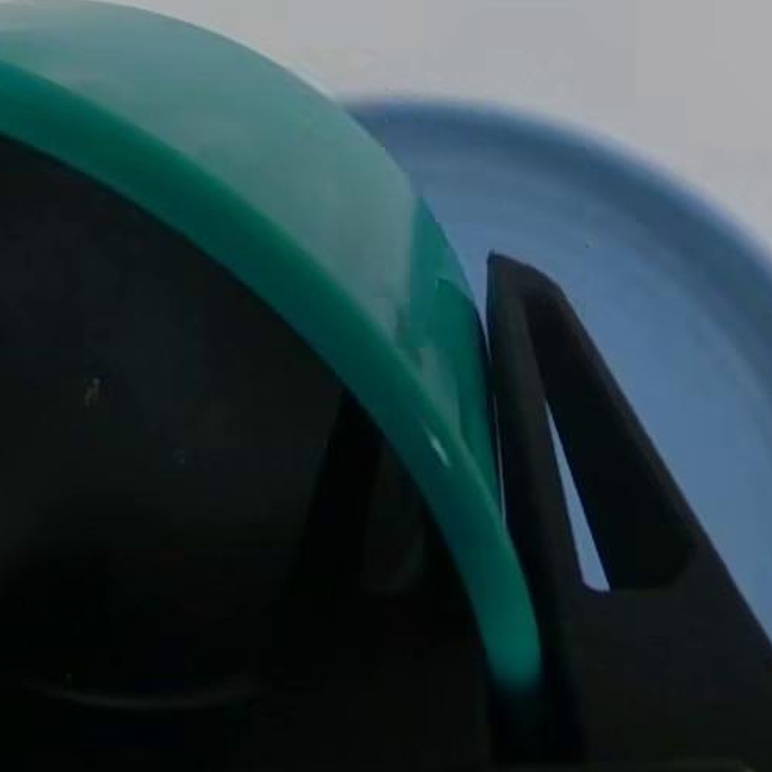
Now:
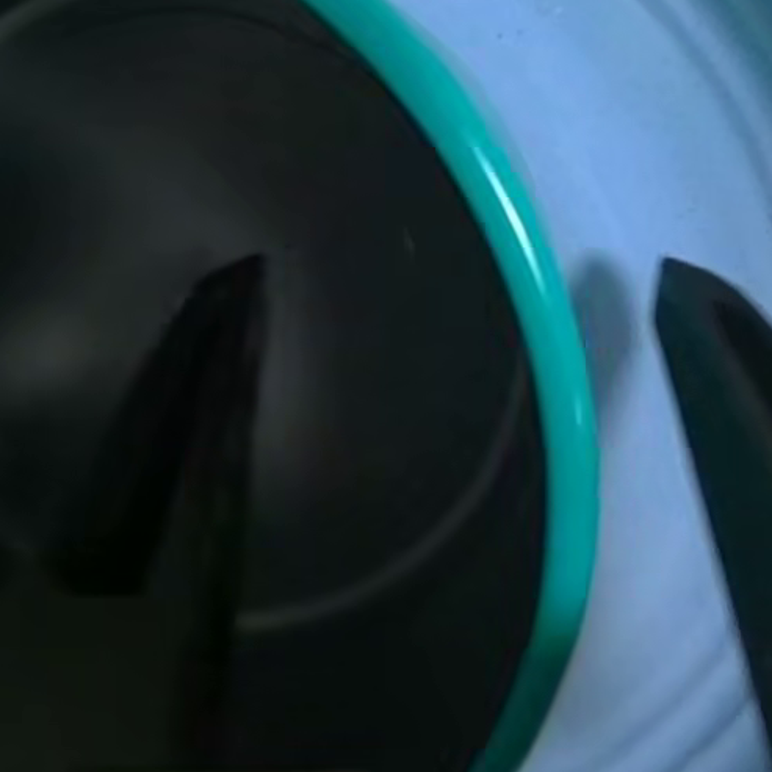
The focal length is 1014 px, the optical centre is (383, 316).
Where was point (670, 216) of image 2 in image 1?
[705, 472]
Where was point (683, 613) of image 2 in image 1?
hidden
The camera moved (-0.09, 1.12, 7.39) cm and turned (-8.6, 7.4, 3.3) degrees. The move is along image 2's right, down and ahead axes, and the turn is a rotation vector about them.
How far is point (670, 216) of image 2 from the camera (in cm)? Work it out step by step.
In image 1: (705, 472)
Lens distortion: small
Without the rotation = (705, 472) rotated by (8.6, -7.4, -3.3) degrees = (567, 302)
Disparity in x = 567 - 670 = -103 px
Pixels from centre = 567 - 383 = 184 px
Depth = (focal length * move right - pixels from centre * move ahead) / disparity = (1014 * (-0.09) - 184 * 7.39) / (-103) = (-91.26 - 1359.76) / (-103) = -1451.02 / (-103) = 14.1 cm
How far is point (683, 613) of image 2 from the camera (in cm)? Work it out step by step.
In image 1: hidden, so can't triangulate
Depth by eye ~ 15.6 cm
